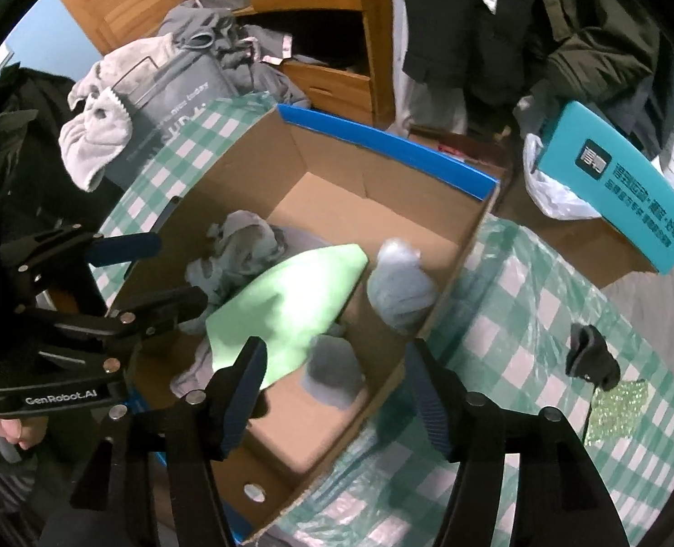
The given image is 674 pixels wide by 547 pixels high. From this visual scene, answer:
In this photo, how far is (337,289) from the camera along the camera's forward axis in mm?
246

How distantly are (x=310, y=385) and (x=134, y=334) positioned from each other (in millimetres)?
141

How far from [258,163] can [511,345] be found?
1.020 feet

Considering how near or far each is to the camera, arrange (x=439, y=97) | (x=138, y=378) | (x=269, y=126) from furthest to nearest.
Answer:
(x=439, y=97) → (x=269, y=126) → (x=138, y=378)

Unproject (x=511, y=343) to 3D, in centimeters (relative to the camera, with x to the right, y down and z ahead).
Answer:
(16.5, 6.6, 22.2)

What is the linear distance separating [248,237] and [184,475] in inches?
8.64

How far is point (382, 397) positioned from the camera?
0.13m

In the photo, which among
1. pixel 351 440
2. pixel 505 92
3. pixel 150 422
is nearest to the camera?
pixel 150 422

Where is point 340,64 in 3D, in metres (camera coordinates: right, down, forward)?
(0.014, -0.739, 0.791)

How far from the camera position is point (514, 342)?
222 millimetres

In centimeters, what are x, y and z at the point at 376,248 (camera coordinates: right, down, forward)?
(4.0, -2.6, 28.2)

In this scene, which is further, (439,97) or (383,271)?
(439,97)

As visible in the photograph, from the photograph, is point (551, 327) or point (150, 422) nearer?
point (150, 422)

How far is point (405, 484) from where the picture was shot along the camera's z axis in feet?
0.65

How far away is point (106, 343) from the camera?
81mm

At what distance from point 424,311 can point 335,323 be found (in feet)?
0.26

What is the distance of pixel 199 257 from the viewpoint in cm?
26.8

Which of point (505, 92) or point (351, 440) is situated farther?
point (505, 92)

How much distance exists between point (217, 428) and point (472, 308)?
9.15 inches

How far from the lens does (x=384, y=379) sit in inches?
9.31

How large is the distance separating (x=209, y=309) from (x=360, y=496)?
232 mm

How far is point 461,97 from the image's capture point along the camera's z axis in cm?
56.3

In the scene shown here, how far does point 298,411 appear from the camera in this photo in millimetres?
239
